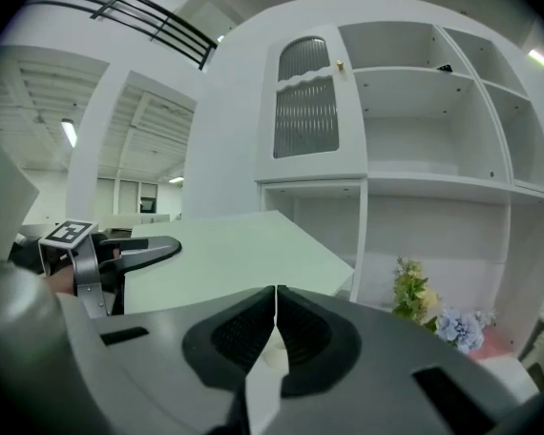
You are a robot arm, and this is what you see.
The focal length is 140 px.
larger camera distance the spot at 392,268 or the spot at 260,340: The spot at 392,268.
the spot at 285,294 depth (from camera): 3.8 inches.
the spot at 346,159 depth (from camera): 10.7 inches.
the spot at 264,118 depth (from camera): 15.3 inches.
